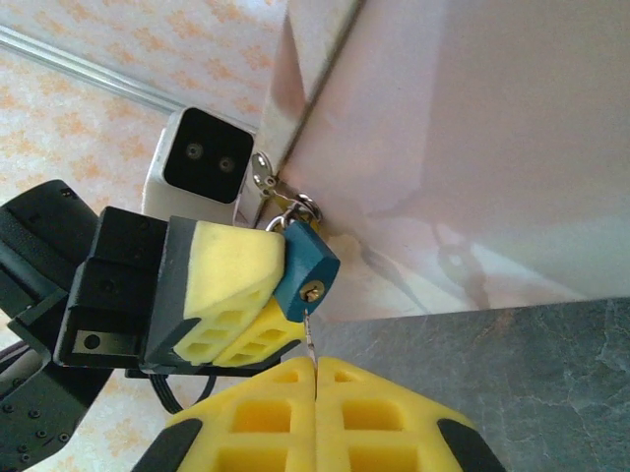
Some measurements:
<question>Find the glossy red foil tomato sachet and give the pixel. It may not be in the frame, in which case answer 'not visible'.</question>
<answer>not visible</answer>
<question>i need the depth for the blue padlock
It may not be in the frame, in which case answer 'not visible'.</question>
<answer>0.117 meters</answer>
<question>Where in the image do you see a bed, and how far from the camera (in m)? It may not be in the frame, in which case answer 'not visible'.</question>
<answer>not visible</answer>
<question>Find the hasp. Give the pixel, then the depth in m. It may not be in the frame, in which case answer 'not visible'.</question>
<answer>(264, 182), 0.141 meters</answer>
